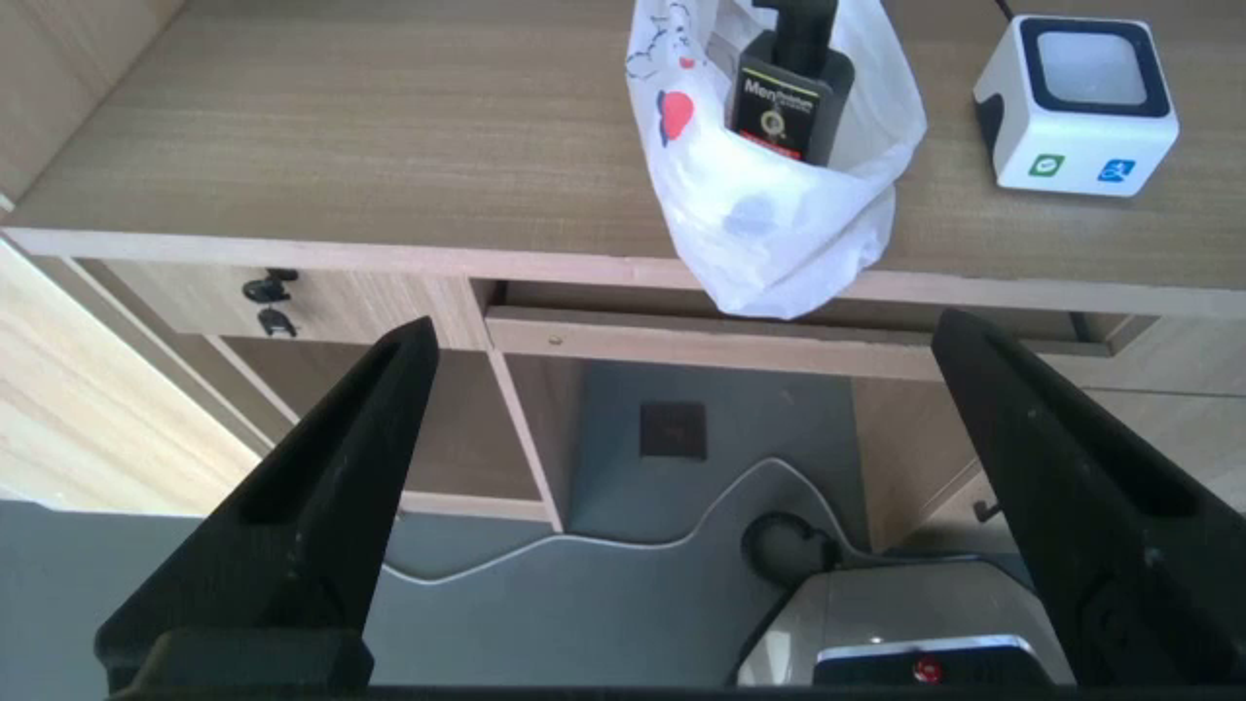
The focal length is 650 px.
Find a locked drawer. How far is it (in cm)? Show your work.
Pixel: (219, 300)
Opposite edges: (139, 294), (481, 314)
Size in pixels = sqrt((481 - 139)^2 + (314 - 294)^2) = 343 px
Actual size: about 28.0 cm
Distance from the camera = focal length * actual size / size in pixels = 650 * 28.0 / 343 = 53.1 cm
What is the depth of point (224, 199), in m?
0.447
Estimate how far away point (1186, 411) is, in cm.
54.0
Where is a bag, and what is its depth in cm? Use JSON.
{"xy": [775, 221], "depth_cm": 33.2}
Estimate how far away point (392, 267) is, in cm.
43.5
